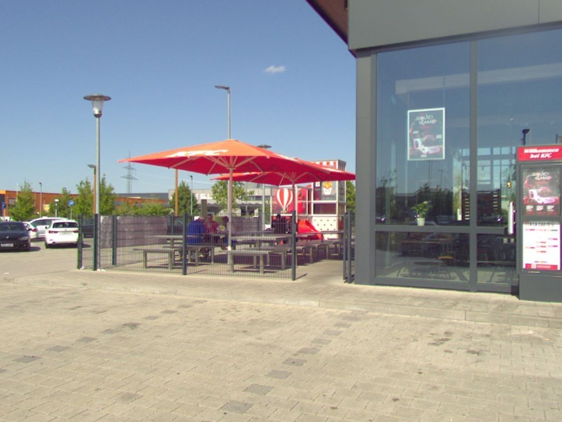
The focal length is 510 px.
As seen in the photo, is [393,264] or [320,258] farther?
[320,258]

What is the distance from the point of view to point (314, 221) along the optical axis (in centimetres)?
2294

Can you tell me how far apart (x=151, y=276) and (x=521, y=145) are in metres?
7.15

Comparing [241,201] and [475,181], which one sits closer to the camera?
[475,181]

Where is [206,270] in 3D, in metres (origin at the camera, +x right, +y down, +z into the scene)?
(-1.72, 1.34, 11.72)

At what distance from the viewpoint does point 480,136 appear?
833 centimetres

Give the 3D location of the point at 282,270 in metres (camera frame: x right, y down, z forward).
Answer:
(0.02, 1.31, 11.77)

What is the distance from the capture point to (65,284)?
374 inches

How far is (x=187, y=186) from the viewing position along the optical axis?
62.0m

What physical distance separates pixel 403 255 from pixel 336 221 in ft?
45.1

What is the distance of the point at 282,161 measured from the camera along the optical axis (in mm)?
13762

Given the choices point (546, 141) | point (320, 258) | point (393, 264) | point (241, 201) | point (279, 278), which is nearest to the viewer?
point (546, 141)

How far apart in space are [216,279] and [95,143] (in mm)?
4638

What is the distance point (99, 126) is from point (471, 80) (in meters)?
8.33

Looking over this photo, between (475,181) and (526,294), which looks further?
(475,181)

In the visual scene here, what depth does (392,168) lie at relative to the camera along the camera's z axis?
879 cm

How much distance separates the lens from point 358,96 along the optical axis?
906 centimetres

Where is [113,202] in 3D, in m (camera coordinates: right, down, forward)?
(-14.88, -0.79, 44.64)

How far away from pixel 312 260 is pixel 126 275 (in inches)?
216

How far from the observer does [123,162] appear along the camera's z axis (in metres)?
11.9

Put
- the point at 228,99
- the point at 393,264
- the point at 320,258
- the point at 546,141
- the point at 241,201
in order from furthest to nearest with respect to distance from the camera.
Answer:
the point at 241,201 → the point at 228,99 → the point at 320,258 → the point at 393,264 → the point at 546,141

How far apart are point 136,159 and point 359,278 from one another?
6056mm

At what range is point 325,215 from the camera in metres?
24.0
